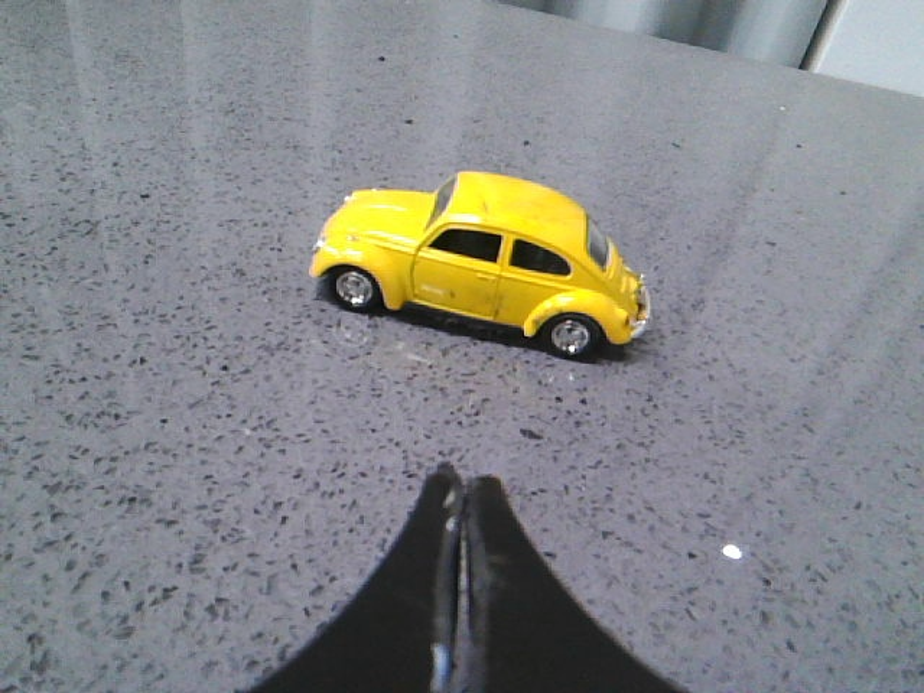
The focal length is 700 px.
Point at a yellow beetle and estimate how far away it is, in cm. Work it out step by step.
Position in the image: (498, 249)
Edges: (328, 220), (646, 291)
Size in pixels = sqrt((646 - 328)^2 + (291 - 220)^2) = 326 px
Physical size ≈ 10.4 cm
Distance = focal length * physical size / size in pixels = 700 * 10.4 / 326 = 22.3 cm
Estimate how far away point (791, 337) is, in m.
0.253
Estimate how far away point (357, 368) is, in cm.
20.3
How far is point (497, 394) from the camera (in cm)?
20.4
